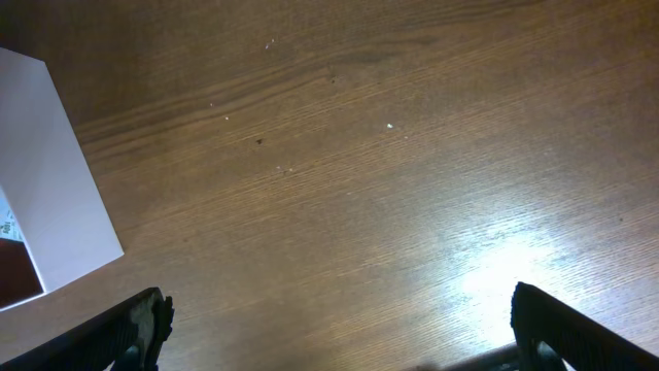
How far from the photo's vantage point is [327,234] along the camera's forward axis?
0.32 m

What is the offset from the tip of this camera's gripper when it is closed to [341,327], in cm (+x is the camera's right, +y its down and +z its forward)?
(1.5, 10.7, 23.7)

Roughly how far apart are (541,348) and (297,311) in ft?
0.90

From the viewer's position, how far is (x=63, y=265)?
0.25 metres

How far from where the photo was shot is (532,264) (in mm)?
330

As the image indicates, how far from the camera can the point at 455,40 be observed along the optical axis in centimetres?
30.8

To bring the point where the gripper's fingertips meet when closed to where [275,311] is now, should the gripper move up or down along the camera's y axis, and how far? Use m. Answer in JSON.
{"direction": "down", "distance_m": 0.090}

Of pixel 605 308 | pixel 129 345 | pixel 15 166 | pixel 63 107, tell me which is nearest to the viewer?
pixel 129 345

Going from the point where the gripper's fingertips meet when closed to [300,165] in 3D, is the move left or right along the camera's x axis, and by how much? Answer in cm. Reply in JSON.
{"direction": "left", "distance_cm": 2.5}

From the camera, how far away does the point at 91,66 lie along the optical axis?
30.3cm

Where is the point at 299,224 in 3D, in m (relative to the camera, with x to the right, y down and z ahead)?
(-0.026, 0.038, 0.321)

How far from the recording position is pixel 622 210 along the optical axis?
0.33 m

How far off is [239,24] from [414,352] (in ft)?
1.18

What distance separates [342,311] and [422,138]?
0.609 feet

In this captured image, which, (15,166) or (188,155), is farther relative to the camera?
(188,155)

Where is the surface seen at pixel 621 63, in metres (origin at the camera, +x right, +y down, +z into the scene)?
(0.279, -0.114, 0.313)

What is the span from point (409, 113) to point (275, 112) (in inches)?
4.92

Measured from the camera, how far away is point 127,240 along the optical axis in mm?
319

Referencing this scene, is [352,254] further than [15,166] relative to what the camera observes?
Yes

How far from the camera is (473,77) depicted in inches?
12.25

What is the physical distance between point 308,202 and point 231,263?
0.10 metres

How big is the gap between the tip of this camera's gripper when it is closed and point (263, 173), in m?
0.23

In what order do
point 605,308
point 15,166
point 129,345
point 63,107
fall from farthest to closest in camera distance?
point 605,308
point 63,107
point 15,166
point 129,345

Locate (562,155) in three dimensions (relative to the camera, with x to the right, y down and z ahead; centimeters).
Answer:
(22.8, -2.8, 32.0)

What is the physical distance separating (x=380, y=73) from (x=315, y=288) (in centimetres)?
21.3

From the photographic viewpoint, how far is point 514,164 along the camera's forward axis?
32.0cm

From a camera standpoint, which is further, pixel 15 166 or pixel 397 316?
pixel 397 316
